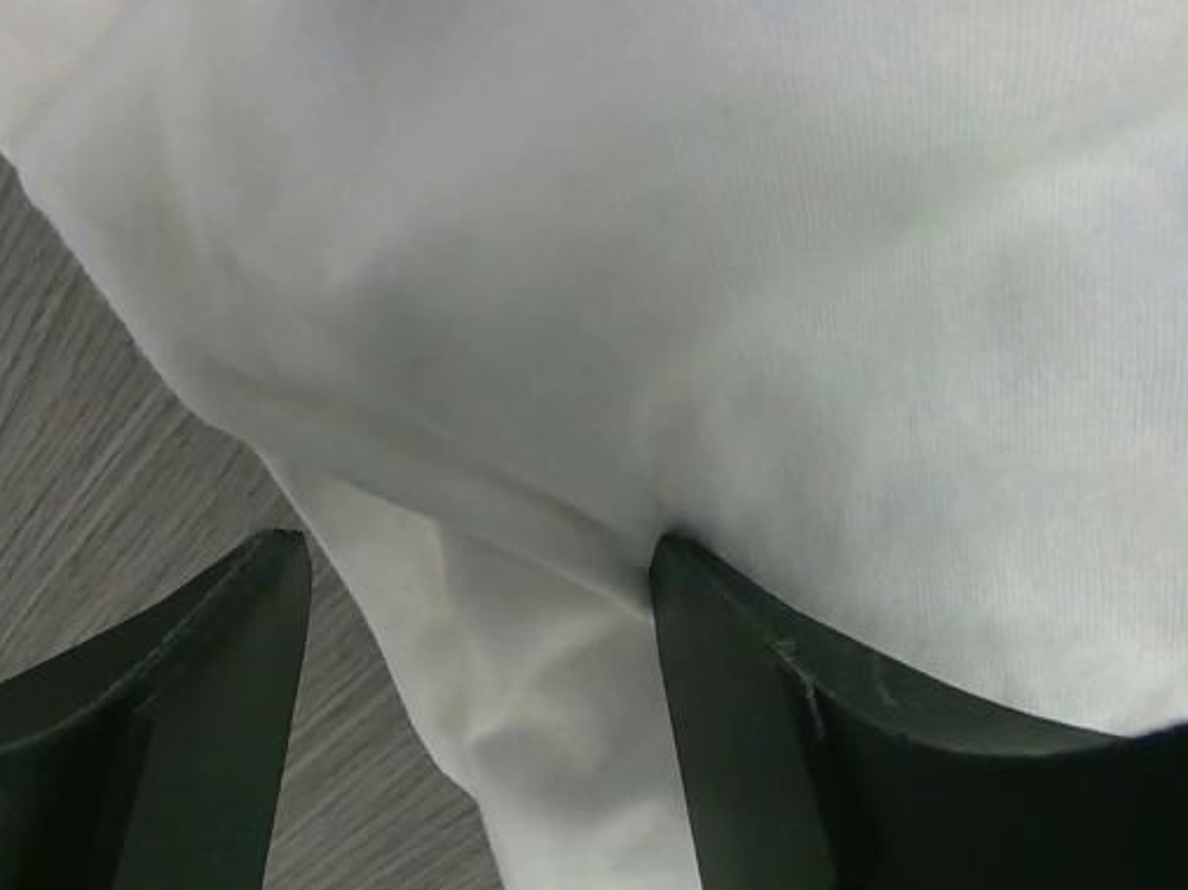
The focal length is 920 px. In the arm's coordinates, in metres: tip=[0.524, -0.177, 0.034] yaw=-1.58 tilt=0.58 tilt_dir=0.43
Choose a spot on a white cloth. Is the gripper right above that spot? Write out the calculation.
White cloth: pixel (783, 214)
Where the gripper would land: (497, 526)
Offset right in the picture ≈ 0.042 m
Offset up in the picture ≈ 0.053 m
Picture right, in the arm's axes = (cos(yaw), sin(yaw)) = (cos(-1.58), sin(-1.58)) = (-0.009, -1.000)
Picture up, in the arm's axes = (-sin(yaw), cos(yaw)) = (1.000, -0.009)
Move = offset right * picture right + offset up * picture up = 0.042 * (-0.009, -1.000) + 0.053 * (1.000, -0.009) = (0.053, -0.042) m
New position = tip + move = (0.524, -0.177) + (0.053, -0.042) = (0.577, -0.219) m
Distance to move = sqrt(0.053^2 + (-0.042)^2) = 0.068 m
Lined up (within 0.02 m)? 0.068 >= 0.02, so no
